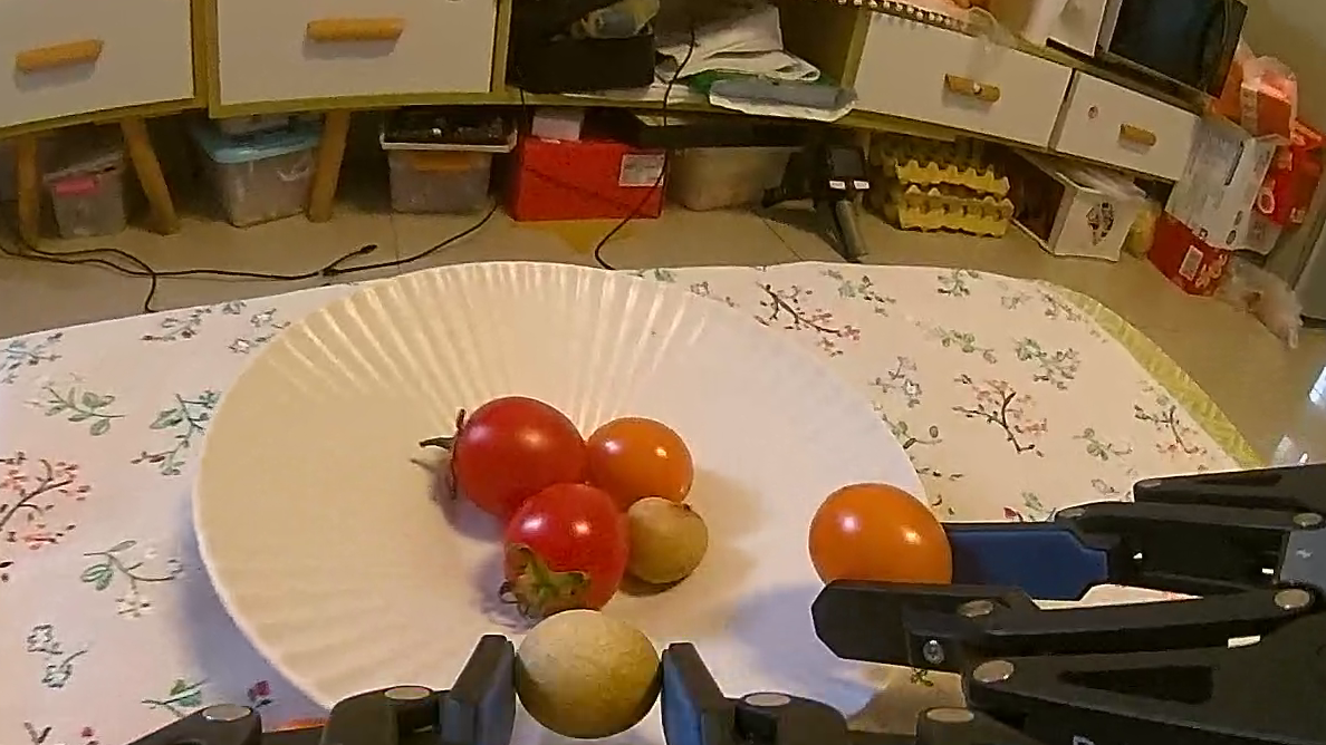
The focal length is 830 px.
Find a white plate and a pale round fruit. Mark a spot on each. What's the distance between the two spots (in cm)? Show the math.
White plate: at (359, 580), depth ≈ 21.4 cm
Pale round fruit: at (588, 670), depth ≈ 14.3 cm
Offset across the image ≈ 6.1 cm
Depth offset = 21.4 - 14.3 = 7.1 cm
Straight-line distance = √(offset across the image² + depth offset²) = √(6.1² + 7.1²) = 9.4 cm
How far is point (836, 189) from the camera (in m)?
1.199
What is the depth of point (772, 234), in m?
1.245
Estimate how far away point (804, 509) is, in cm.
25.7
